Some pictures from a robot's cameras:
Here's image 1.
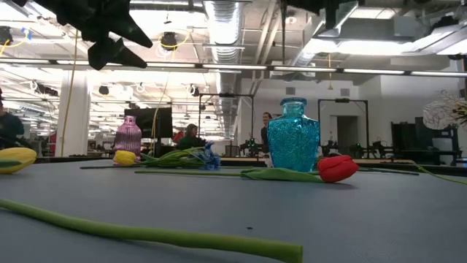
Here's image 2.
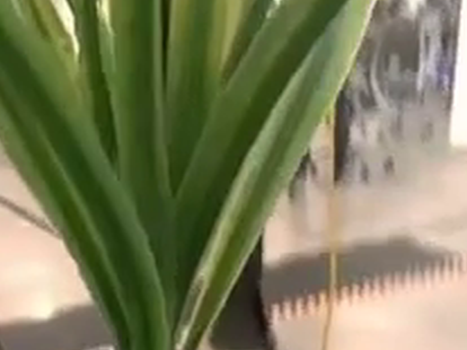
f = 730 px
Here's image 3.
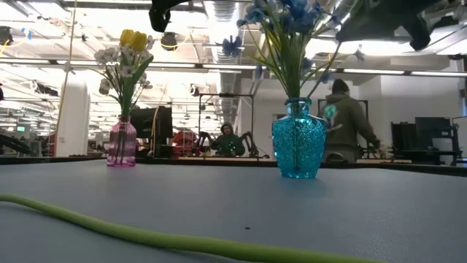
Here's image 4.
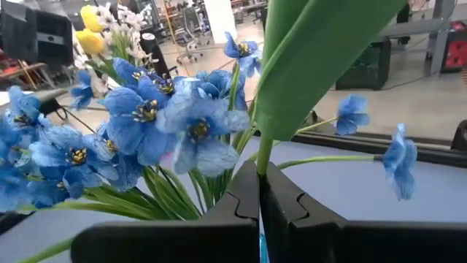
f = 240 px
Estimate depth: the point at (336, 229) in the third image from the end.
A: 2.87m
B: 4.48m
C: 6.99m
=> B
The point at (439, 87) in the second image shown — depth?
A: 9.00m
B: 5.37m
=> B
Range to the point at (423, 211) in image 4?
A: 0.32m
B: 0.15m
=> A
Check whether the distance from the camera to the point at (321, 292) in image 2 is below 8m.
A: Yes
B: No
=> A
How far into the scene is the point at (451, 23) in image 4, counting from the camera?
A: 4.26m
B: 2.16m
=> B
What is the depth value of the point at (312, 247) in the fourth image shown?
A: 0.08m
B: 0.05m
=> B
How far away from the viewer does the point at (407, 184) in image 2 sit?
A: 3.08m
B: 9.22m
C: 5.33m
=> C
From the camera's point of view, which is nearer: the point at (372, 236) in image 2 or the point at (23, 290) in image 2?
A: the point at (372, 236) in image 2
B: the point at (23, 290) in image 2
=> B
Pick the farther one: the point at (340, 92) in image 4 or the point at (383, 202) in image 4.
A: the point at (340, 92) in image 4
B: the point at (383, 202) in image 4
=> A
